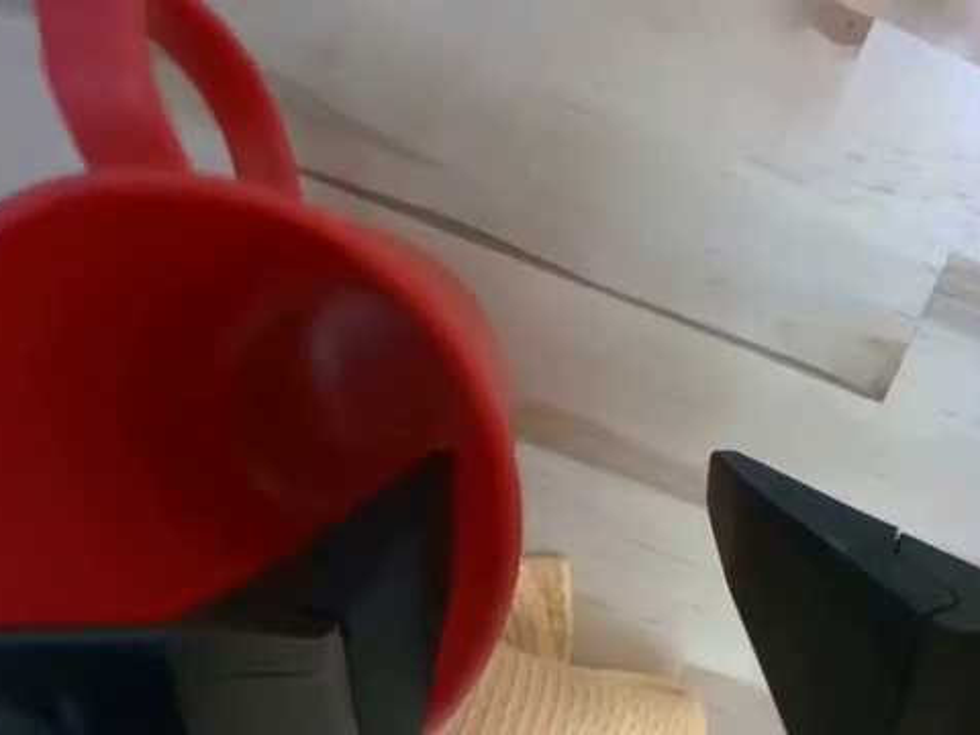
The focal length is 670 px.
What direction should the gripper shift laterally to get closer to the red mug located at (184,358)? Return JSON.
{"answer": "left"}
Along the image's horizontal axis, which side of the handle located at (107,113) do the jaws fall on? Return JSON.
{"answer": "right"}
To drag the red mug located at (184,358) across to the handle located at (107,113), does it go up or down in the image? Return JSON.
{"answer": "up"}
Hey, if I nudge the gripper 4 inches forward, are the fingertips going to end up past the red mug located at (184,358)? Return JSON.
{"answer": true}
